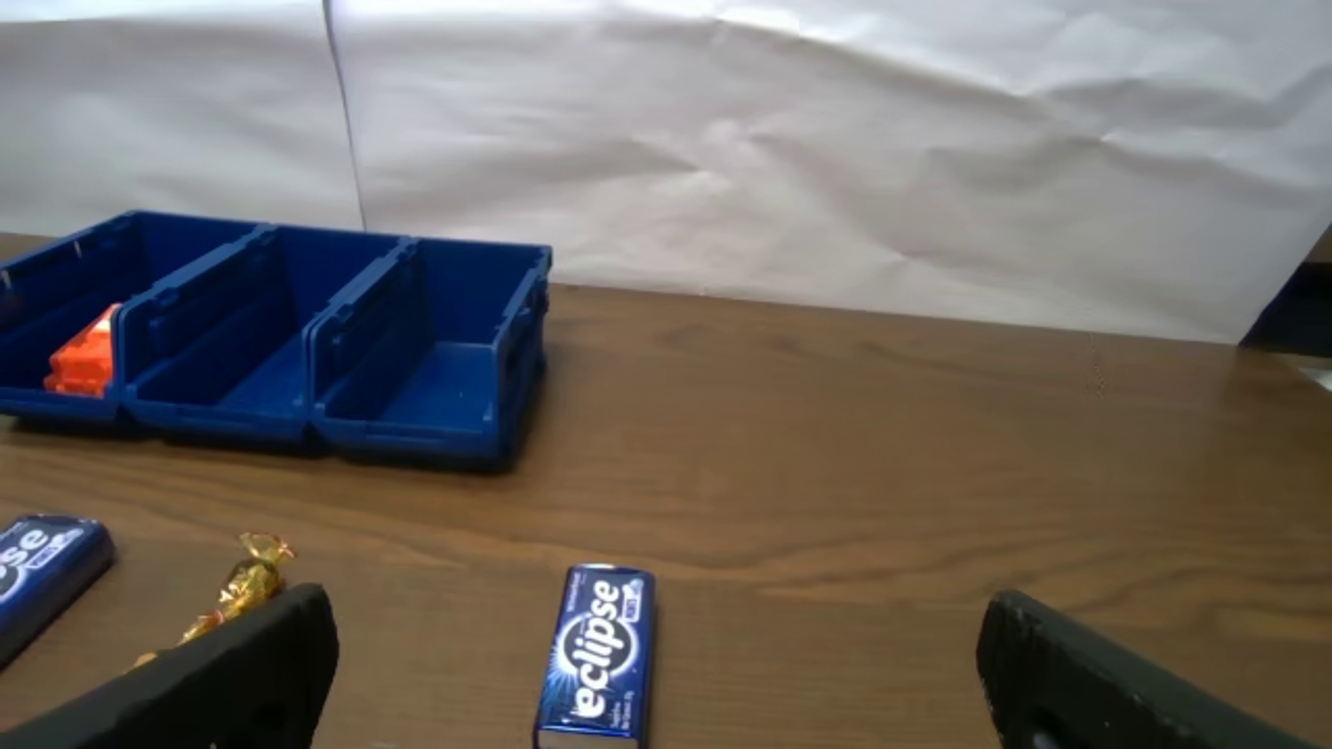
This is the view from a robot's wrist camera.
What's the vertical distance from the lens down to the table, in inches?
It's 9.8 inches up.
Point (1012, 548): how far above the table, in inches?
It's 0.0 inches up.
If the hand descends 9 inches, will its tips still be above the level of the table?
No
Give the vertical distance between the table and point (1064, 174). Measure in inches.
It's 5.5 inches up.
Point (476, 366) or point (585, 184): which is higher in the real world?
Point (585, 184) is higher.
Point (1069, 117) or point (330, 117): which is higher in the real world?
Point (1069, 117) is higher.
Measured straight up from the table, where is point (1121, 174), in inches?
It's 5.6 inches up.
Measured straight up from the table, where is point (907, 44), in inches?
It's 8.7 inches up.
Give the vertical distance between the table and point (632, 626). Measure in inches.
It's 0.9 inches up.
